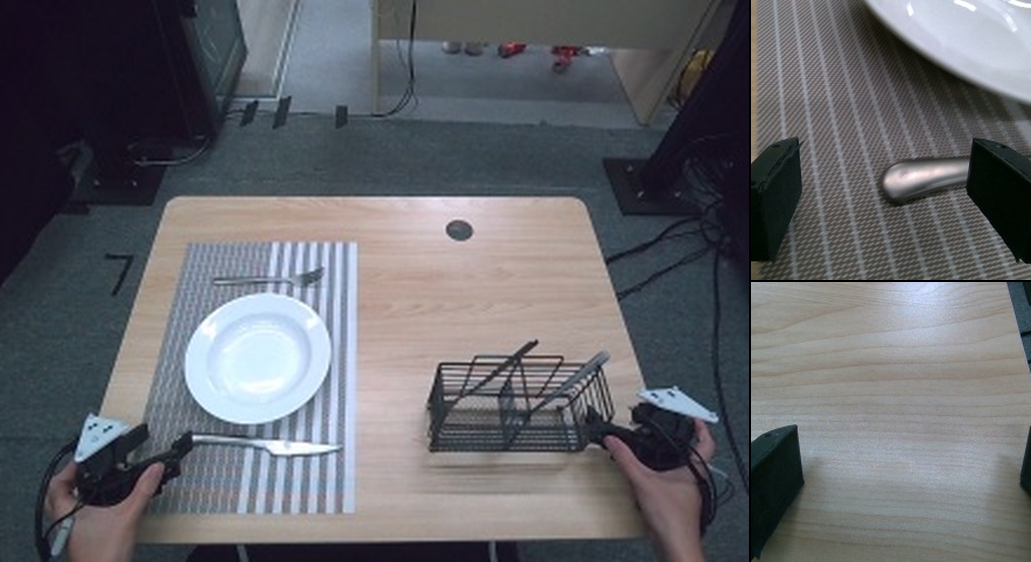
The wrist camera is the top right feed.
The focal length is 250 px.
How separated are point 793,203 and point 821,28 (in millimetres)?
129

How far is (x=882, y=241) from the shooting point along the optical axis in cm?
10.8

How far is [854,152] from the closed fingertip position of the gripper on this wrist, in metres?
0.02

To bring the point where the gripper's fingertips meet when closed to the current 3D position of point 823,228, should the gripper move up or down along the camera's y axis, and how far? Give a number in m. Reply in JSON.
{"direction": "down", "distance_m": 0.029}

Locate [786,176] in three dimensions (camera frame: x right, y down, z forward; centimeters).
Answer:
(-3.3, 1.1, 7.6)

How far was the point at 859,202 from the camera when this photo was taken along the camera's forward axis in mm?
114

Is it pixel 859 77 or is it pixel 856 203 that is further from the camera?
pixel 859 77

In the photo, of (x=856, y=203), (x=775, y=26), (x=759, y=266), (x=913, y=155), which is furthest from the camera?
(x=775, y=26)

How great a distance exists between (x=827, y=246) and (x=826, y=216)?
1.2 cm

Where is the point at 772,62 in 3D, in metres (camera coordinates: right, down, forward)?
(-0.069, -0.045, 0.141)

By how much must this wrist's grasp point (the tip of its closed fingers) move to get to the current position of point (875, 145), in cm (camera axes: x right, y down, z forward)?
(-0.5, -0.5, 1.7)

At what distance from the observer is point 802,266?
0.308 ft

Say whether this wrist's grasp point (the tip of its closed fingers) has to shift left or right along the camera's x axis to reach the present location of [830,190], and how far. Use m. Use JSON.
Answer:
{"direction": "left", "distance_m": 0.024}

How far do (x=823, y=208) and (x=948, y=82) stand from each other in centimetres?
11.4

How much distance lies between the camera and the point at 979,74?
129 mm

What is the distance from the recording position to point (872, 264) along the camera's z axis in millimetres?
102

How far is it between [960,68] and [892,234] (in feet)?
0.27

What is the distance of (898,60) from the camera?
0.557ft

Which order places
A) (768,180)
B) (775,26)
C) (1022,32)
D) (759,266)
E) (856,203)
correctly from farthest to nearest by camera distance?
(1022,32) > (775,26) > (856,203) > (759,266) > (768,180)

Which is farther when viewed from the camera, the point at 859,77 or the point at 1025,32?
the point at 1025,32

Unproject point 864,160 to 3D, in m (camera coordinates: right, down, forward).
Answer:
(-0.013, 0.010, 0.125)

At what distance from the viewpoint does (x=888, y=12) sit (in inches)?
5.50

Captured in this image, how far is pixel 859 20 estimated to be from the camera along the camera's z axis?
0.18 m

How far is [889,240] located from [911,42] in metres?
0.09

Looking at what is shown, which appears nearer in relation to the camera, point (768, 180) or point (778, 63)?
point (768, 180)

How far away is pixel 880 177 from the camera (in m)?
0.12
